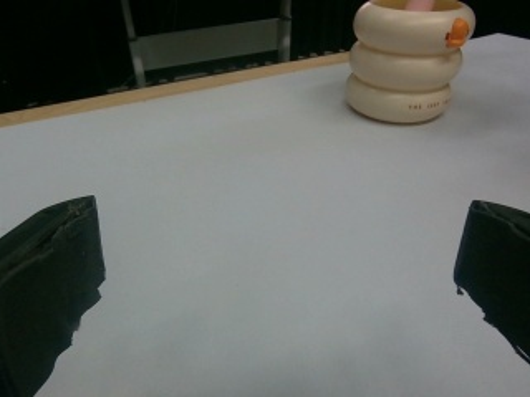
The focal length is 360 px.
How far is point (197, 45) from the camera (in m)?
1.723
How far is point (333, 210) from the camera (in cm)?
25.0
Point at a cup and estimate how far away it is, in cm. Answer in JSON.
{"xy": [409, 70], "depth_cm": 31.4}
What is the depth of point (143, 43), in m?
1.612
